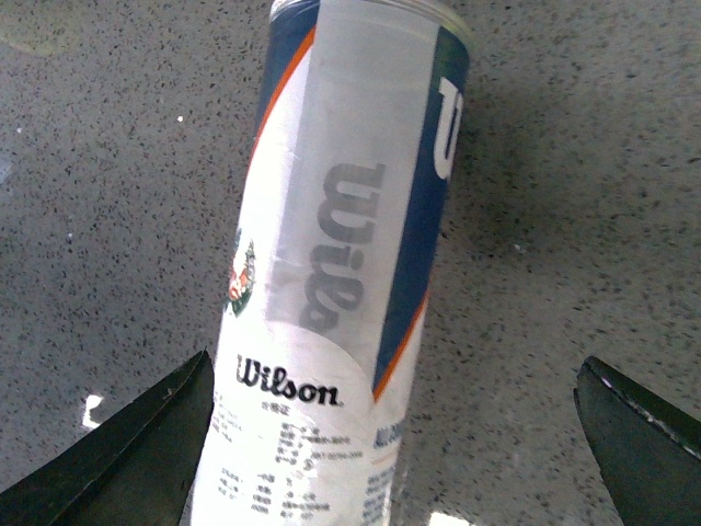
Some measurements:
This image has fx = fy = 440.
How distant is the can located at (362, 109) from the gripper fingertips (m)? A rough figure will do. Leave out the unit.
0.07

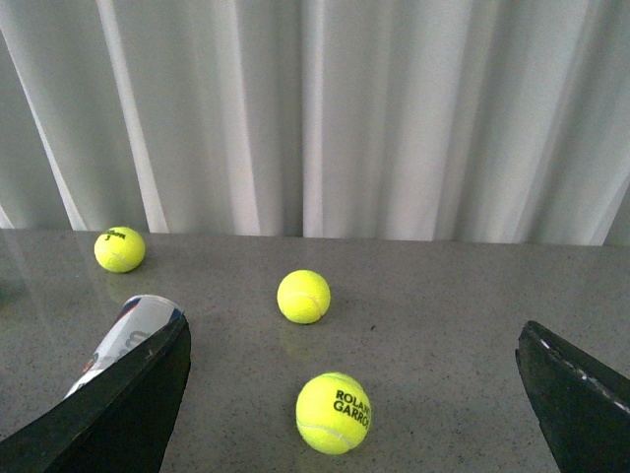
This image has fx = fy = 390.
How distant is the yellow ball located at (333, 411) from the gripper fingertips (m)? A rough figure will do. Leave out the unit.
0.25

